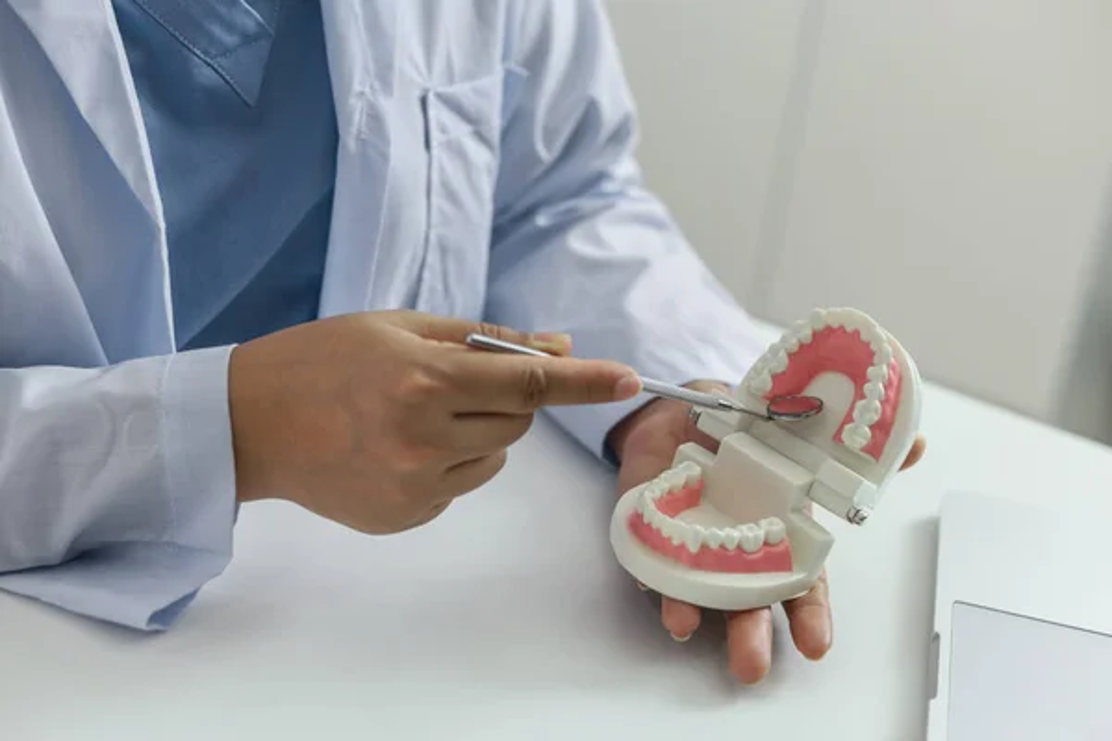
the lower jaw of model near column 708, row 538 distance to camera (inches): 28.8
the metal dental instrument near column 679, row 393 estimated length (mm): 147
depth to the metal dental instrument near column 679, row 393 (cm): 72.5
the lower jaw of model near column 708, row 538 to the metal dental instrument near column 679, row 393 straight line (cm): 6.0
